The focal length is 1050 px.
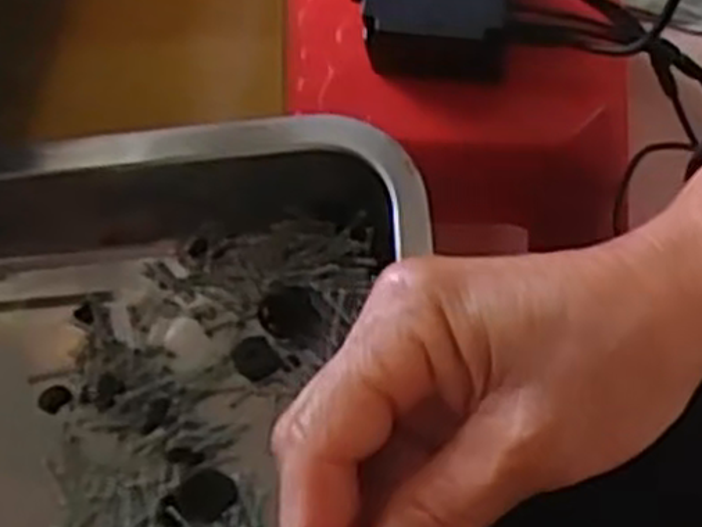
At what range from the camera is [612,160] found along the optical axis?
0.641 metres

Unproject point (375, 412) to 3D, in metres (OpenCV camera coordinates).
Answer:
(0.006, 0.034, 0.245)

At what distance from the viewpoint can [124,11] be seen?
45.6cm

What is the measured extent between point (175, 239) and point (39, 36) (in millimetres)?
99

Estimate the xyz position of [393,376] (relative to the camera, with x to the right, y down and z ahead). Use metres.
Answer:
(0.010, 0.026, 0.244)

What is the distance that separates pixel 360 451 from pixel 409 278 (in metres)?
0.042

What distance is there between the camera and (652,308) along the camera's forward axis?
0.788 feet

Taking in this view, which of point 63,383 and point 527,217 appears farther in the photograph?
point 527,217

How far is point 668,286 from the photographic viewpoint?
24.4 cm

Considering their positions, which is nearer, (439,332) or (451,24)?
(439,332)

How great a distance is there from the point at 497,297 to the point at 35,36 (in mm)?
254

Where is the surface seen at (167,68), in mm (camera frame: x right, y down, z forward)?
(-73, -80, 447)

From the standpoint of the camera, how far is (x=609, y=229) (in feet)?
2.267

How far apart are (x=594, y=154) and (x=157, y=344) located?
12.98 inches

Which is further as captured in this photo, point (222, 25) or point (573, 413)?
point (222, 25)

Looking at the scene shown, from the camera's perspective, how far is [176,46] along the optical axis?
17.86 inches

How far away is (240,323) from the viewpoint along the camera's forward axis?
393 millimetres

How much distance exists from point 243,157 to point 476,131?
271 millimetres

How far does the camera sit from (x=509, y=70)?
628 millimetres

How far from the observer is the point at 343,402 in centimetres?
24.5

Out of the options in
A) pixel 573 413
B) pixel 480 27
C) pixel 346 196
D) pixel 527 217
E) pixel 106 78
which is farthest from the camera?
pixel 527 217

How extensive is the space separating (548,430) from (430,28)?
375 mm

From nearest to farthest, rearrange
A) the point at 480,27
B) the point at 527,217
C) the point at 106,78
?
the point at 106,78, the point at 480,27, the point at 527,217
